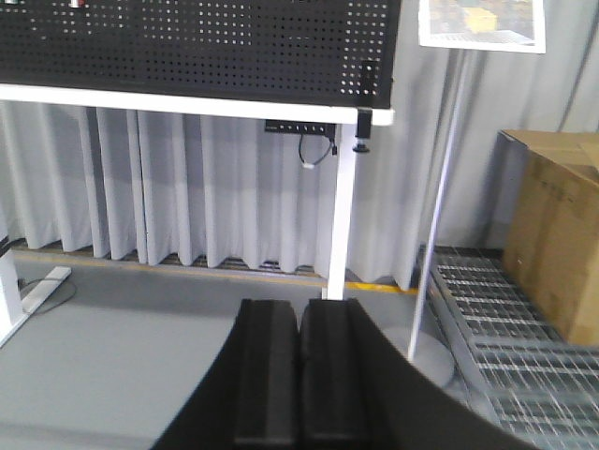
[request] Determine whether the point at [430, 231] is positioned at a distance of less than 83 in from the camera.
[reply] Yep.
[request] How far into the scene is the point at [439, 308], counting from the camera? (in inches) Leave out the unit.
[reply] 64.5
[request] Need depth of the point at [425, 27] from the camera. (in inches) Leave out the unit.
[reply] 41.4
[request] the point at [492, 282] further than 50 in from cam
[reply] Yep.
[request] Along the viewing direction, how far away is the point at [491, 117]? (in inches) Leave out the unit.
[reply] 68.6
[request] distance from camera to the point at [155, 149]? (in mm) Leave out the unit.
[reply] 1723
